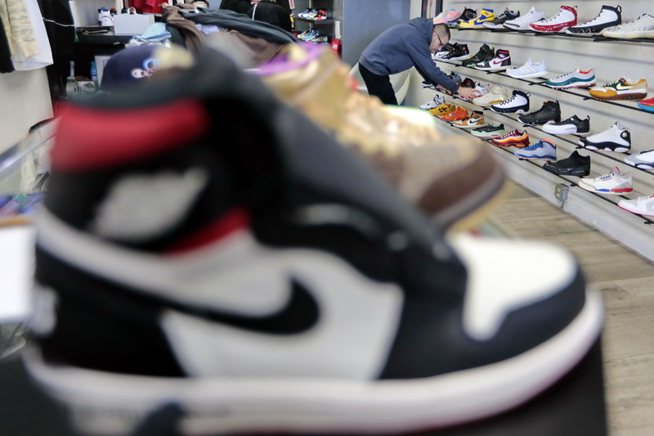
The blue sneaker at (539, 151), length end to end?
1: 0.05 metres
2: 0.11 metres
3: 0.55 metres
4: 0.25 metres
4
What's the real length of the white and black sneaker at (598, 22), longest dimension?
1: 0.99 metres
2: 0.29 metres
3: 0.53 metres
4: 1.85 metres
2
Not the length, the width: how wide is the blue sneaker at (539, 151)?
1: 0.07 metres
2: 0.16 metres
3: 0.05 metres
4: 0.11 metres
4
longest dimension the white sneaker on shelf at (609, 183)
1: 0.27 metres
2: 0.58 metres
1
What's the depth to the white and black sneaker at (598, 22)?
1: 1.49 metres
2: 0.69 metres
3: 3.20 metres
3
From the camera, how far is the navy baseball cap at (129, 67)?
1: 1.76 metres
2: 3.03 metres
1
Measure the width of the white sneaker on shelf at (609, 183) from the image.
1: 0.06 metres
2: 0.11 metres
2
